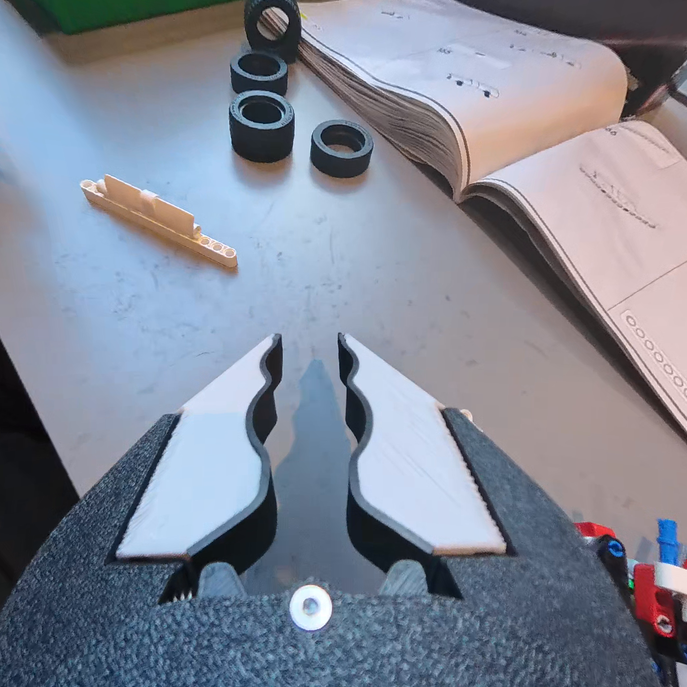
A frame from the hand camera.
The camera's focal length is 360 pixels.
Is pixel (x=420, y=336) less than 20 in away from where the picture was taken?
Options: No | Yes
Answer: Yes
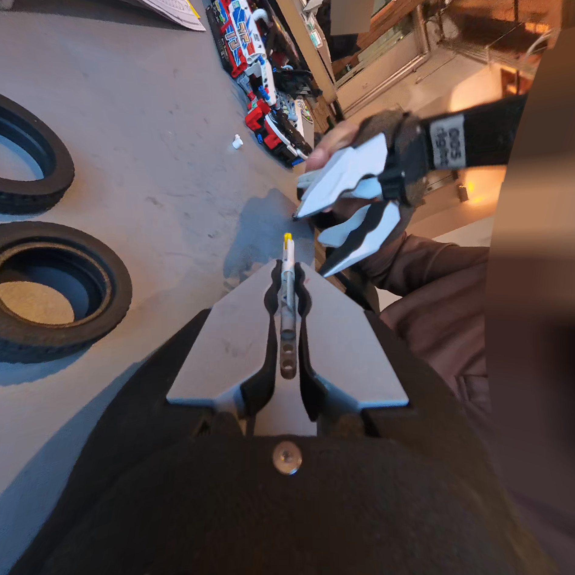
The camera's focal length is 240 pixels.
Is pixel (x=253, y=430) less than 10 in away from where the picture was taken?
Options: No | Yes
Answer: Yes
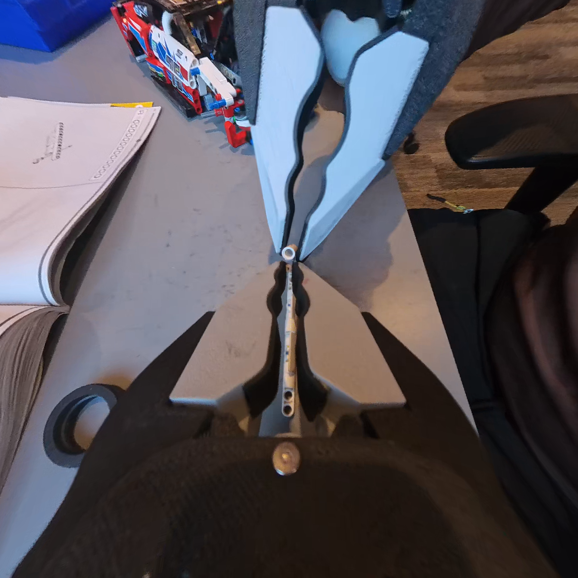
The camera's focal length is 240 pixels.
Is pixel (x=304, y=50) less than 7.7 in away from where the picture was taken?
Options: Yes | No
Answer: Yes
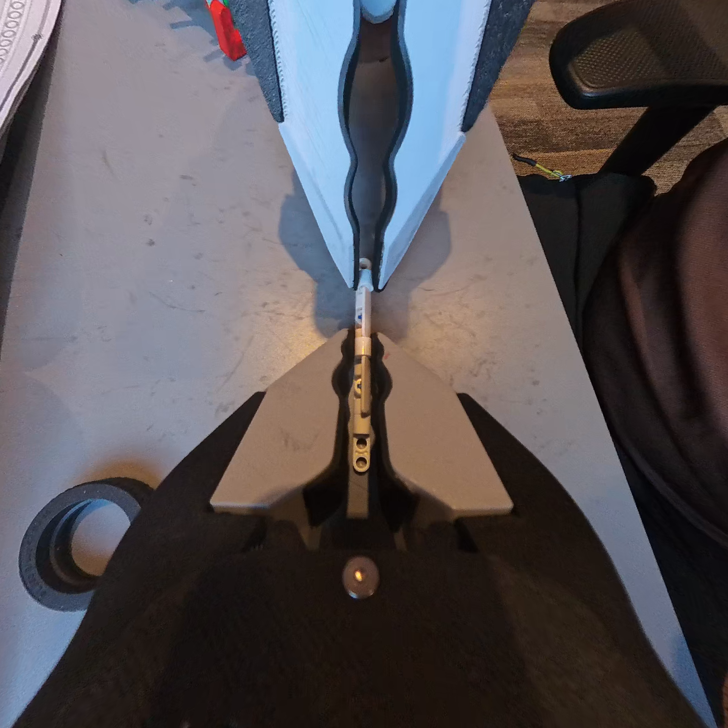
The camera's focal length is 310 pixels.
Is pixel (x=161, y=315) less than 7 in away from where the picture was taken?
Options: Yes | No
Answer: Yes
